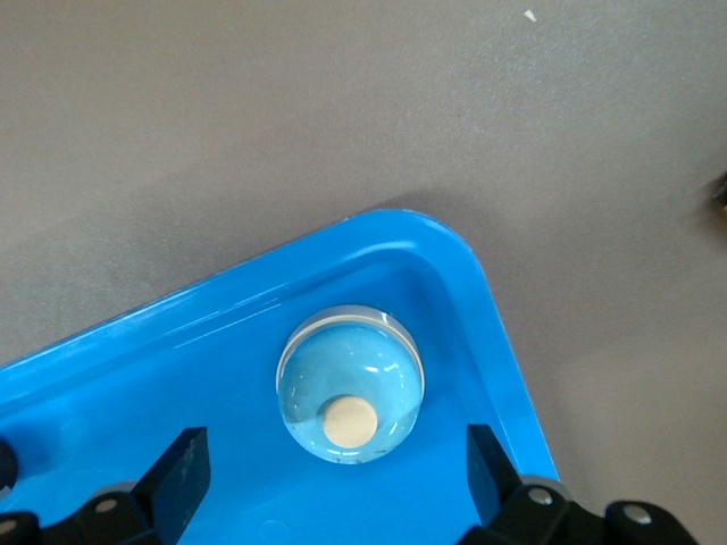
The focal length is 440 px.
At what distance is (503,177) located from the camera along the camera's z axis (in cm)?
18.4

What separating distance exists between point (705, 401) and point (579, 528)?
15.5 cm

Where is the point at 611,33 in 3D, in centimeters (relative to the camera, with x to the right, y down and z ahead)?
(9.6, -9.5, 17.1)

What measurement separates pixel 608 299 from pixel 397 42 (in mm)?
142

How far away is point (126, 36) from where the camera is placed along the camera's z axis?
17.3cm

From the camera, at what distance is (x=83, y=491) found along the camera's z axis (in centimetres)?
21.9

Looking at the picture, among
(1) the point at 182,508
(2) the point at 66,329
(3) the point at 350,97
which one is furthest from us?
(2) the point at 66,329

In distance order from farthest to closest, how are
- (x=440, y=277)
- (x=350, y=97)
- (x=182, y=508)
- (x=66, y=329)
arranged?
1. (x=66, y=329)
2. (x=350, y=97)
3. (x=440, y=277)
4. (x=182, y=508)

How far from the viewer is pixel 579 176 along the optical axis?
0.183 meters

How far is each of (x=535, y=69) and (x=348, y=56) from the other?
7.5 centimetres

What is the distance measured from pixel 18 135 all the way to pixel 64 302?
0.073 meters

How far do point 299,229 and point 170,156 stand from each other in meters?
0.061

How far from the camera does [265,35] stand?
172mm

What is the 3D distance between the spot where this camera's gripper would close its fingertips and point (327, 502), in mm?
80

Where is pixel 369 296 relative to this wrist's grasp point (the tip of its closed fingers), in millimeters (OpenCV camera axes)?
(12, -50, 28)

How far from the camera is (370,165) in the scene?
183mm

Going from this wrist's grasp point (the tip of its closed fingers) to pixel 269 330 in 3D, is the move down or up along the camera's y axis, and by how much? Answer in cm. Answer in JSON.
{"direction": "up", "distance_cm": 3.4}

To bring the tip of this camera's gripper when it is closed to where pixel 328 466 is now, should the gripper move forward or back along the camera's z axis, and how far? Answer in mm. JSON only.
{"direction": "forward", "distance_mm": 51}

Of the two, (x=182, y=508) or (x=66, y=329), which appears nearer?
(x=182, y=508)

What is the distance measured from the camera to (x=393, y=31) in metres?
0.172

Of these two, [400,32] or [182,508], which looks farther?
[400,32]

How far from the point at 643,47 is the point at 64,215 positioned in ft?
0.819

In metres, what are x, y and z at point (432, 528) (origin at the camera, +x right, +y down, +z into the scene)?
(0.034, 0.131, 0.224)

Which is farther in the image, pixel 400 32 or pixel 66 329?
pixel 66 329

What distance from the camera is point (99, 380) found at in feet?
0.673

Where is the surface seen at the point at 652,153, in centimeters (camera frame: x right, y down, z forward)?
(11.9, -5.0, 18.1)

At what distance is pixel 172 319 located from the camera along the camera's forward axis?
16.6 cm
